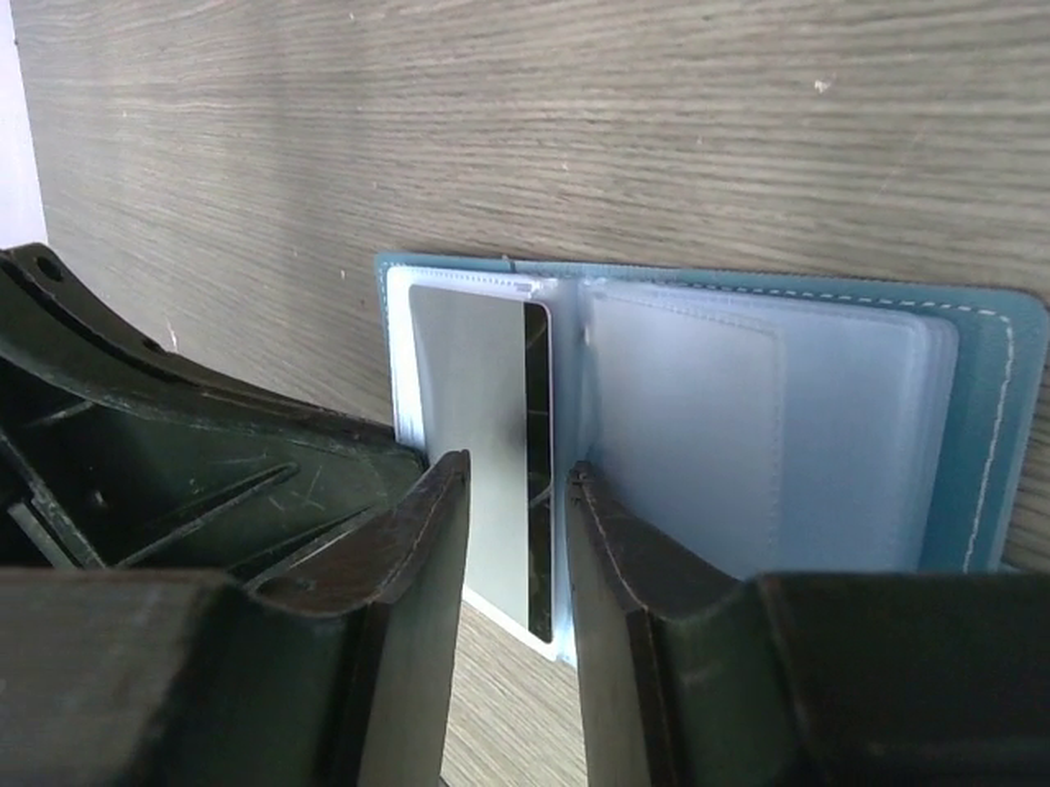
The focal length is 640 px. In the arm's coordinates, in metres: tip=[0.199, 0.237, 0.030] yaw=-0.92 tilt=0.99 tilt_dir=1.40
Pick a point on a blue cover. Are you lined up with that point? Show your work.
Blue cover: pixel (1001, 323)
Where the gripper would land if lowered straight down: (525, 467)
Gap right in the image ≈ 0.086 m
Gap up in the image ≈ 0.040 m
Image right, in the arm's axes = (cos(yaw), sin(yaw)) = (cos(-0.92), sin(-0.92)) = (0.606, -0.796)
Image up, in the arm's axes = (-sin(yaw), cos(yaw)) = (0.796, 0.606)
Move = gap right × image right + gap up × image up = 0.086 × (0.606, -0.796) + 0.040 × (0.796, 0.606) = (0.084, -0.044) m
New position = tip + move = (0.199, 0.237) + (0.084, -0.044) = (0.283, 0.193) m
Length of the move = √(0.084² + (-0.044)²) = 0.095 m
Lined up (within 0.02 m)? 0.095 ≥ 0.02, so no
